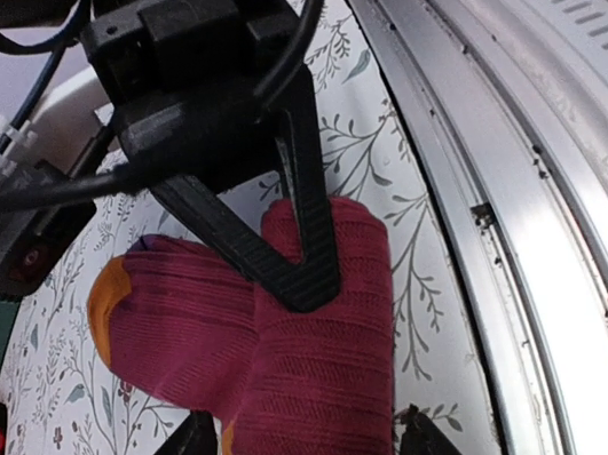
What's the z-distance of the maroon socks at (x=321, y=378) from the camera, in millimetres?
104mm.
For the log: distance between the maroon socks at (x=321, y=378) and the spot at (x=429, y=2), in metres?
0.217m.
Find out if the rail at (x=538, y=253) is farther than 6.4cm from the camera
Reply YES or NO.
YES.
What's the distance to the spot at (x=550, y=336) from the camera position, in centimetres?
10.0cm.
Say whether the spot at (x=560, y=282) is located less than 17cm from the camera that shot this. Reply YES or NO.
YES.
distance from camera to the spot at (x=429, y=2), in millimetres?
202mm.
